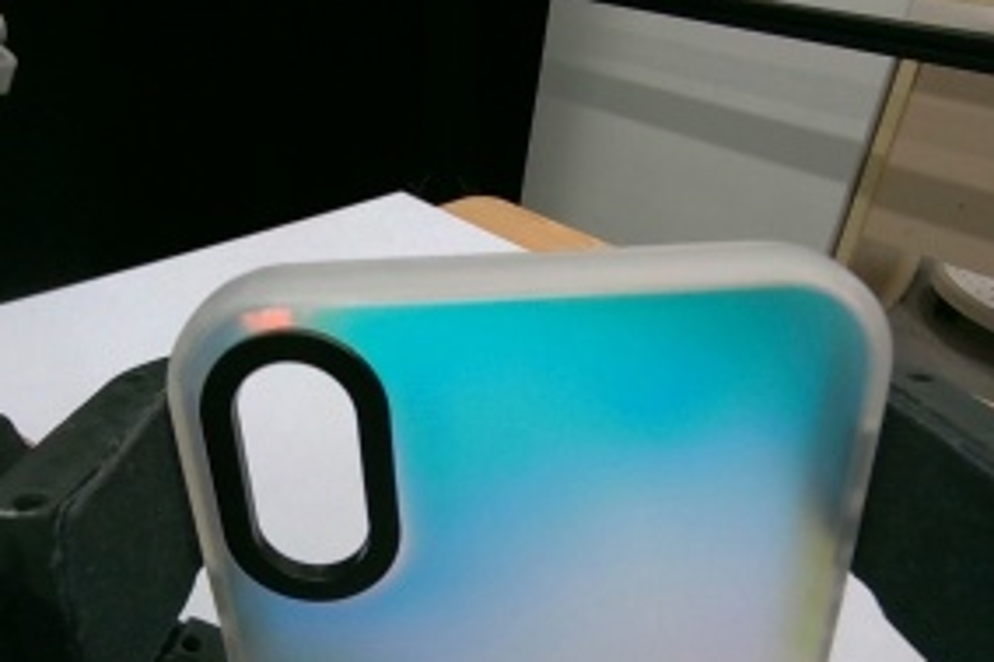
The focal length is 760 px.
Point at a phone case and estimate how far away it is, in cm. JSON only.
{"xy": [617, 401], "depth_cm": 6.7}
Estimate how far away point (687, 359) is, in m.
0.07
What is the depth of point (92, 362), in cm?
39.0
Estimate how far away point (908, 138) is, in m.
1.27
